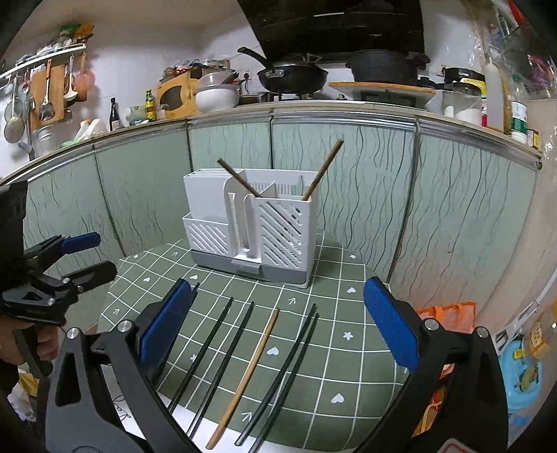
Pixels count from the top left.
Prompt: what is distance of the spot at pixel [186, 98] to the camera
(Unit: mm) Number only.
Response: 985

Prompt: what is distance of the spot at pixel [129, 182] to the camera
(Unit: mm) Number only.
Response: 685

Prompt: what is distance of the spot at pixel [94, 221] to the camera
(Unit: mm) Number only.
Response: 579

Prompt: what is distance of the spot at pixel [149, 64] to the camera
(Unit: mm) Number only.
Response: 952

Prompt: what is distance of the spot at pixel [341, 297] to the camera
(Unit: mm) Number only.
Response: 337

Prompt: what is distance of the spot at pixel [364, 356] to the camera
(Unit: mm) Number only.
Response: 231

